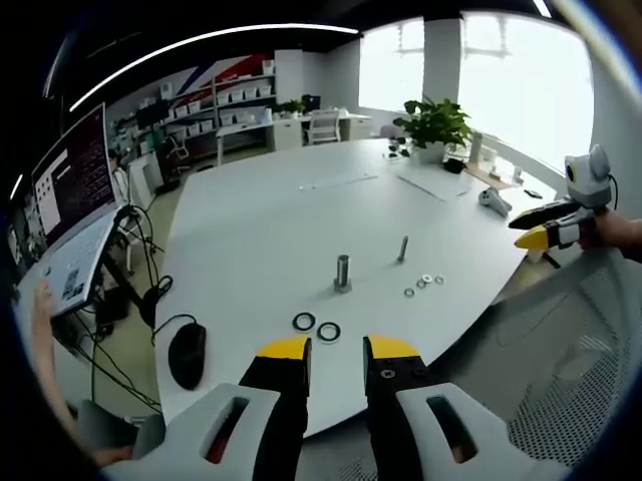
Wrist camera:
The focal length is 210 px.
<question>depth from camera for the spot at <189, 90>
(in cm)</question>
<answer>383.2</answer>
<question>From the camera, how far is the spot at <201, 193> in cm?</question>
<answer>72.2</answer>
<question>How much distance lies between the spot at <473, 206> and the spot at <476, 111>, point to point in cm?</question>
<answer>224.7</answer>
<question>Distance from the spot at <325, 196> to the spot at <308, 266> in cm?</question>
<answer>29.9</answer>
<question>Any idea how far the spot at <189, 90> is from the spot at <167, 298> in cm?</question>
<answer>682.1</answer>
